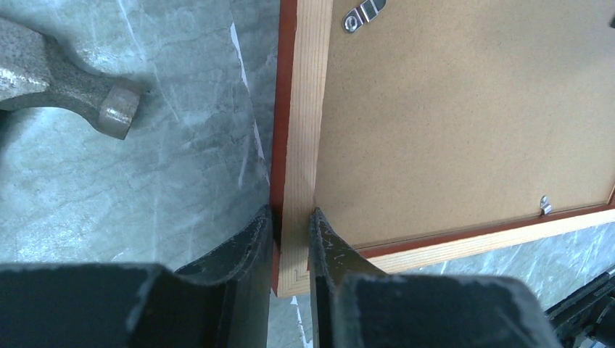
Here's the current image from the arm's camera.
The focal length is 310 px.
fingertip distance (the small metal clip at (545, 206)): 21.3cm.
